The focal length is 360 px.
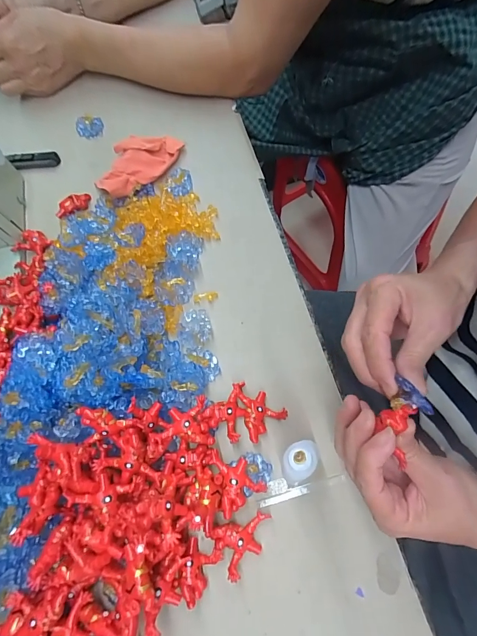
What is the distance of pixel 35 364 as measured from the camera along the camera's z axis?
0.30 m

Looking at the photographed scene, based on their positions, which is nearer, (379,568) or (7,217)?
(379,568)

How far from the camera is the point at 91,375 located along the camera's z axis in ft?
0.98

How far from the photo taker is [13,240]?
0.40 meters

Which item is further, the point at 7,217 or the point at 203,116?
the point at 203,116

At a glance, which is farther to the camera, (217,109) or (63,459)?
(217,109)

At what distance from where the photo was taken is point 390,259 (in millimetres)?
614

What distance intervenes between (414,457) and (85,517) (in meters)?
0.23

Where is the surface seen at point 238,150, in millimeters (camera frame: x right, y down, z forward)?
(2, -225, 486)

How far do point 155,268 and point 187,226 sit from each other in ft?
0.18

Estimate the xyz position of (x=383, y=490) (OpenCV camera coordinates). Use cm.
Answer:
(9.0, 10.7, 21.7)

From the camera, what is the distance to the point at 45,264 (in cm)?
39.1

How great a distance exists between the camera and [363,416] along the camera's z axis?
228 millimetres

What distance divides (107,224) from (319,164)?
47.7 cm

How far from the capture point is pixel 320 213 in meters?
1.18

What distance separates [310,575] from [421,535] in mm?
91

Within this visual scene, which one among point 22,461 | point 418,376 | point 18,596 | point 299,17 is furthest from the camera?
point 299,17

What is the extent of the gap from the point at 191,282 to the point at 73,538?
0.749 feet

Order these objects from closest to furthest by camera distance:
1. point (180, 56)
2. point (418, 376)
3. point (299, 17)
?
point (418, 376)
point (299, 17)
point (180, 56)

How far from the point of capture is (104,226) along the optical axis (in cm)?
39.5

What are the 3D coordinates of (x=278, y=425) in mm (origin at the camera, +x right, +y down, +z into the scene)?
(36, 94, 313)

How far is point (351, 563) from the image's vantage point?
0.27m

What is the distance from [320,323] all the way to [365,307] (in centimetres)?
22.5
